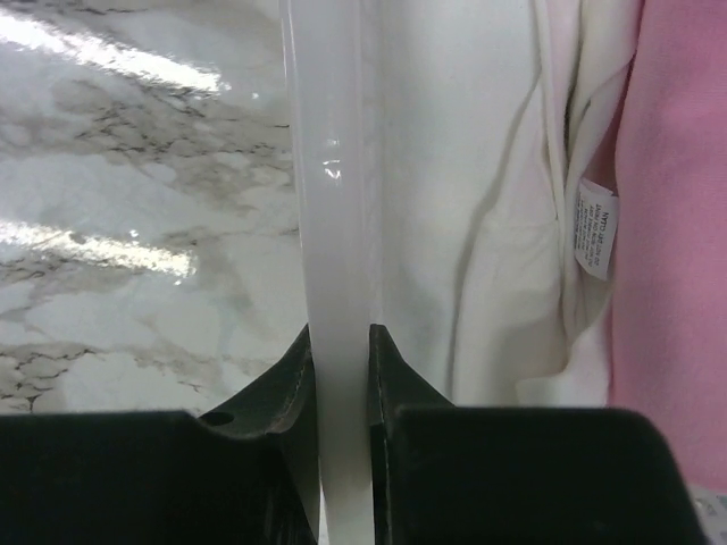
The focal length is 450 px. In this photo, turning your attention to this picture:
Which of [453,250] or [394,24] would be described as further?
[453,250]

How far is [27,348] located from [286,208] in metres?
0.138

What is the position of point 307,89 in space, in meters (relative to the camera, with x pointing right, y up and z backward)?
(-0.016, 0.050, -0.119)

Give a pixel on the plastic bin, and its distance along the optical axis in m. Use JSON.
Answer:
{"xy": [329, 172], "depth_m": 0.128}

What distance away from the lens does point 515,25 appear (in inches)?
7.18

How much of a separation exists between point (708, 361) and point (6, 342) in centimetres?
29.2

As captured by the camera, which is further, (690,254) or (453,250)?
(453,250)

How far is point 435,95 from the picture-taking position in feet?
0.624

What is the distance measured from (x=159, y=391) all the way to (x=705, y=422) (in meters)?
0.235

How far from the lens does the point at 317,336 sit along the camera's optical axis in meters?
0.127

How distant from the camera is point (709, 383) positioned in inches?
6.23

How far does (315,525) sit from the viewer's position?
0.321 ft

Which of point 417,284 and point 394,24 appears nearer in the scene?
point 394,24

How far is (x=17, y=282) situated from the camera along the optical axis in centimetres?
19.4

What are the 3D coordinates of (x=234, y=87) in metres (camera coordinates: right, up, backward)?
(-0.053, 0.075, -0.178)

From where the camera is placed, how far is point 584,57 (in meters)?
0.183

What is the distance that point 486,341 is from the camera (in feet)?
0.770

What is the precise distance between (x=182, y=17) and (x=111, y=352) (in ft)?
0.496
